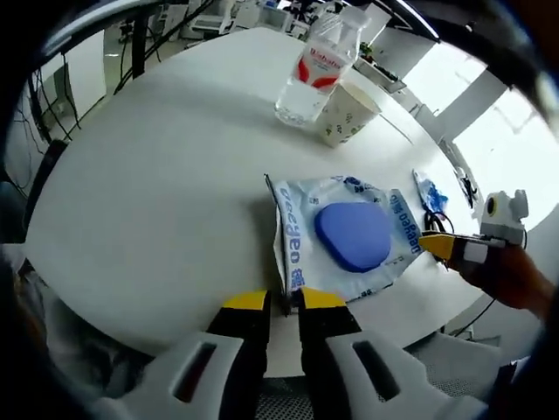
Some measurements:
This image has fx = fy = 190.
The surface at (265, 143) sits 19.3 centimetres from the camera.
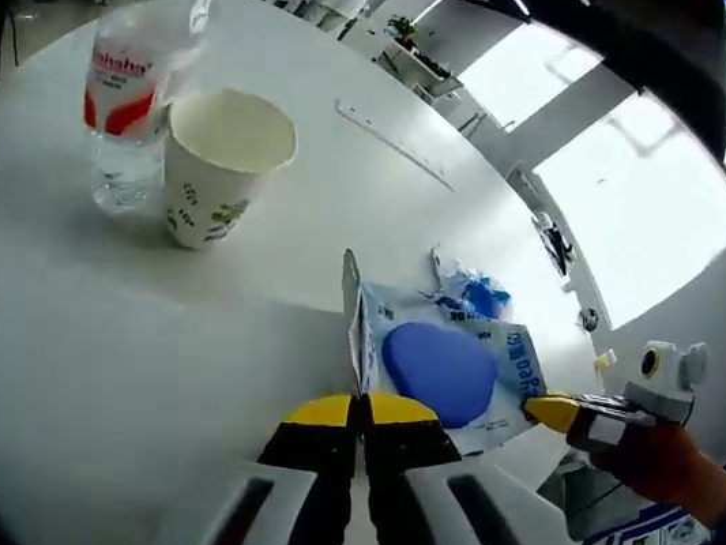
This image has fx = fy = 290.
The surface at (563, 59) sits 217.8 centimetres from the camera.
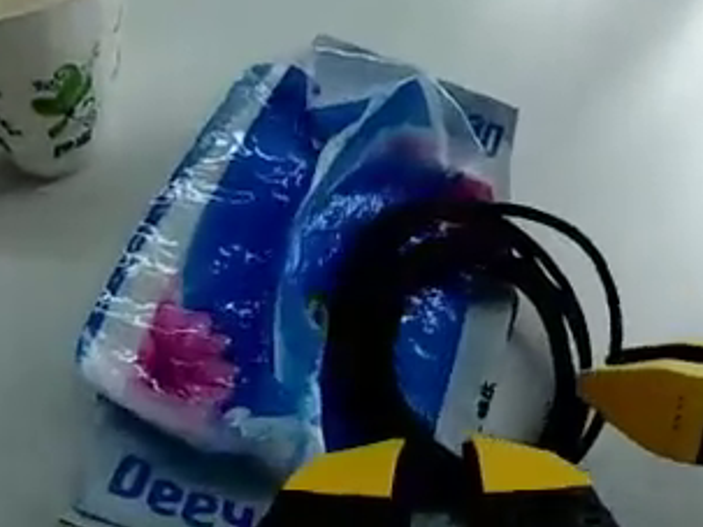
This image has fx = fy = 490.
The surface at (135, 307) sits 13.0 centimetres from the camera.
